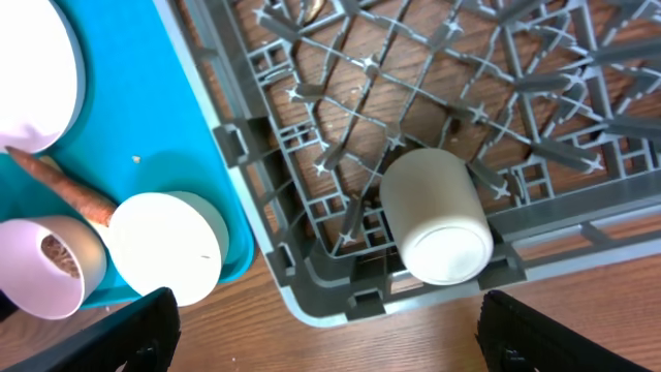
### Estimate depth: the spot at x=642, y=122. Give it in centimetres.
The depth is 23.8 centimetres.

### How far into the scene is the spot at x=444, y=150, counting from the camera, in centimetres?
About 29.2 centimetres.

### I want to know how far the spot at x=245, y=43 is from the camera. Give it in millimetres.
293 millimetres, roughly.

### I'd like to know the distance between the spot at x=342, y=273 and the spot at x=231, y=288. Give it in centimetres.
~15.2 centimetres

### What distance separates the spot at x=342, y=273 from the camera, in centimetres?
About 29.9 centimetres from the camera.

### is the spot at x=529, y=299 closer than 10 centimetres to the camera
no

